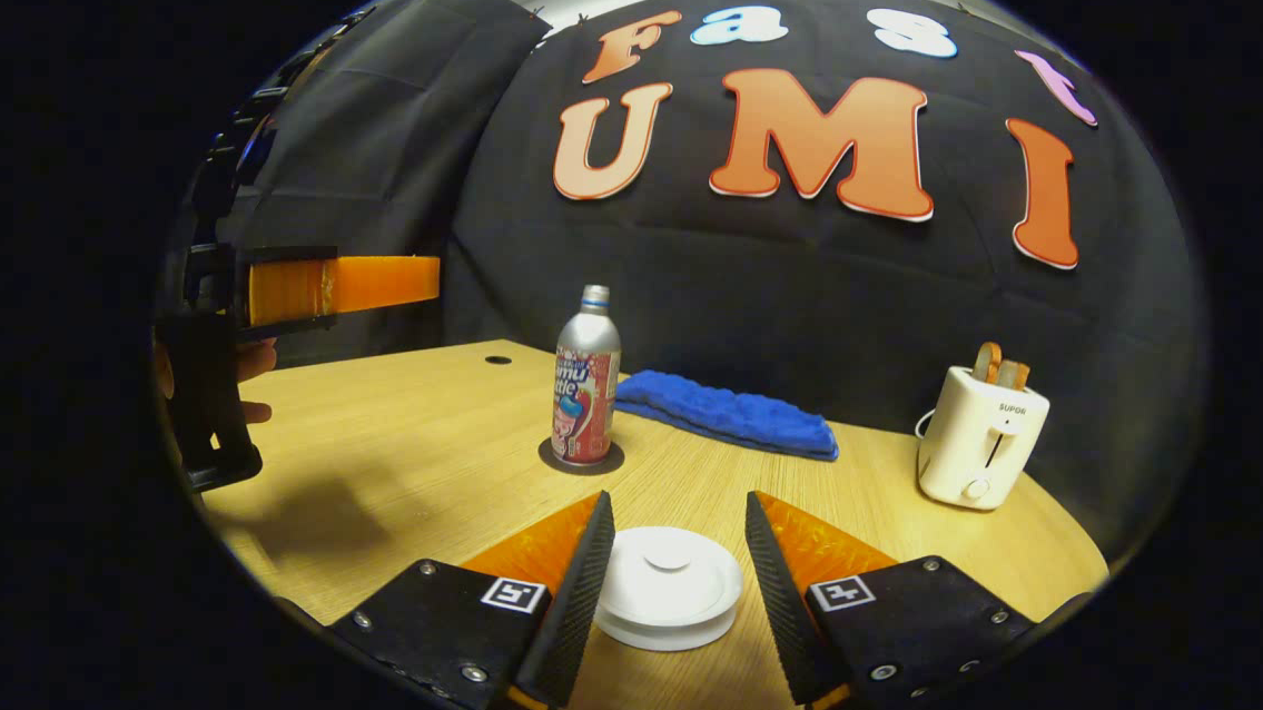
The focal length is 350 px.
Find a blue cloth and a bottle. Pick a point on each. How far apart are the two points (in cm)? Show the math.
Blue cloth: pixel (729, 414), depth ≈ 50.9 cm
Bottle: pixel (584, 386), depth ≈ 32.9 cm
Difference across the image ≈ 18.0 cm
Depth difference = 50.9 − 32.9 = 18.0 cm
Distance = √(difference across the image² + depth difference²) = √(18.0² + 18.0²) = 25.5 cm
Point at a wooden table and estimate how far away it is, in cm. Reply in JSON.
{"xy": [406, 457], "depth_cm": 27.4}
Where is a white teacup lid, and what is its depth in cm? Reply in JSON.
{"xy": [668, 585], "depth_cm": 13.2}
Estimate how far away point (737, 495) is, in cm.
33.5
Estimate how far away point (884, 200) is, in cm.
44.7
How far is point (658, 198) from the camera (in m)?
0.623
